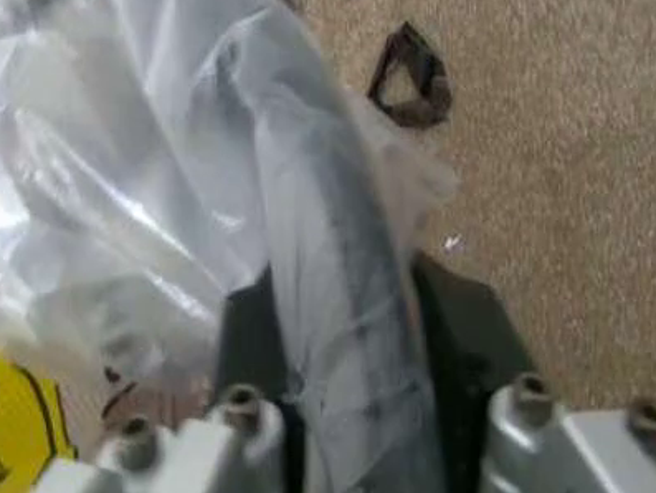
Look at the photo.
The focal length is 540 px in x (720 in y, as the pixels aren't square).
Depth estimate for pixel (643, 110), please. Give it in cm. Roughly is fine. 32
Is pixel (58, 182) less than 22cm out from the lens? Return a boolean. True
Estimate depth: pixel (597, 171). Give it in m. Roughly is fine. 0.32
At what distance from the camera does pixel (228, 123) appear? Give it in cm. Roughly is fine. 12
